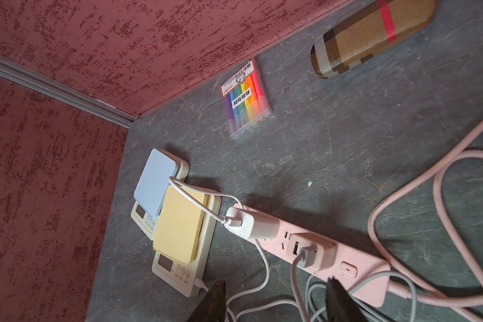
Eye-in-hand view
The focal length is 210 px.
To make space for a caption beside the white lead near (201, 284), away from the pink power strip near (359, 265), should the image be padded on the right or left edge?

left

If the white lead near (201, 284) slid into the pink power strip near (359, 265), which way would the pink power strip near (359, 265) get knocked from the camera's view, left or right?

right

